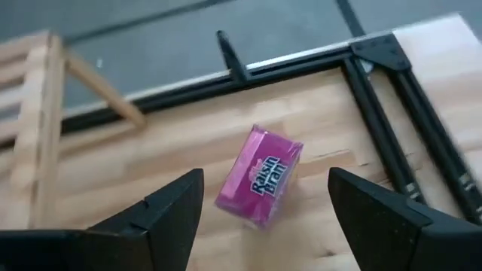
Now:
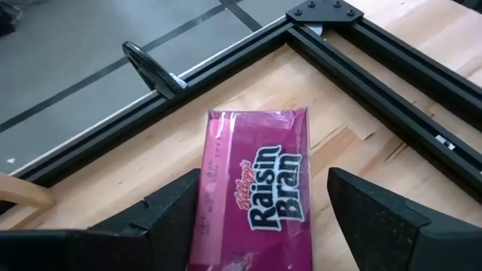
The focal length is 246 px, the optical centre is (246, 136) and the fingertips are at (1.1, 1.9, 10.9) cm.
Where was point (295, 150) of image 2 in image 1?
[285, 164]
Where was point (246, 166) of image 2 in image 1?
[259, 162]
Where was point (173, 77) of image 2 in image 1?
[243, 69]
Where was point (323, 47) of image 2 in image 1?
[364, 83]
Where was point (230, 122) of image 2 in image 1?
[261, 136]
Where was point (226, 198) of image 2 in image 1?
[245, 172]
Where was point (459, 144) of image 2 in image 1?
[420, 195]
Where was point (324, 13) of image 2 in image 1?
[379, 55]
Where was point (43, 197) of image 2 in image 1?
[139, 120]
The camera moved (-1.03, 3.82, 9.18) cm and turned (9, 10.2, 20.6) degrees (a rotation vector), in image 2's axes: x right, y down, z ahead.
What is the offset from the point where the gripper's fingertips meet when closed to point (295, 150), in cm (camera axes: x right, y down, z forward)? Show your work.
In image 1: (285, 164)
Lens distortion: small
Corrected for the turn = (285, 164) rotated by (-9, -10.2, -20.6) degrees = (257, 195)
Parallax in y = 195 − 150 = 45 px
Pixels from centre = 195 − 136 = 59 px
Depth = (focal length × move down − pixels from centre × move ahead) ÷ parallax = (246 × 3.82 − 59 × 9.18) ÷ 45 = (939.72 − 541.62) ÷ 45 = 398.1 ÷ 45 = 8.8 cm
Right of the camera = (x − centre x) × depth ÷ focal length = (295 − 246) × 8.8 ÷ 246 = 1.8 cm
Down from the camera = (y − centre y) × depth ÷ focal length = (150 − 136) × 8.8 ÷ 246 = 0.5 cm
From the fingertips = (right, down, depth) − fingertips = (1.8, 0.5, 8.8) − (1.1, 1.9, 10.9) = (0.7, -1.4, -2.1) cm
Would the fingertips close on that exact spot? no
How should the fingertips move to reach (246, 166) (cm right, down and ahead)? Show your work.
In image 1: (259, 162)
Lens distortion: small
Corrected for the turn = (259, 162) rotated by (-9, -10.2, -20.6) degrees = (231, 203)
Parallax in y = 203 − 166 = 37 px
Pixels from centre = 203 − 136 = 67 px
Depth = (focal length × move down − pixels from centre × move ahead) ÷ parallax = (246 × 3.82 − 67 × 9.18) ÷ 37 = (939.72 − 615.06) ÷ 37 = 324.66 ÷ 37 = 8.8 cm
Right of the camera = (x − centre x) × depth ÷ focal length = (246 − 246) × 8.8 ÷ 246 = 0.0 cm
Down from the camera = (y − centre y) × depth ÷ focal length = (166 − 136) × 8.8 ÷ 246 = 1.1 cm
From the fingertips = (right, down, depth) − fingertips = (0.0, 1.1, 8.8) − (1.1, 1.9, 10.9) = (-1.1, -0.8, -2.1) cm
Would the fingertips close on that exact spot? maybe
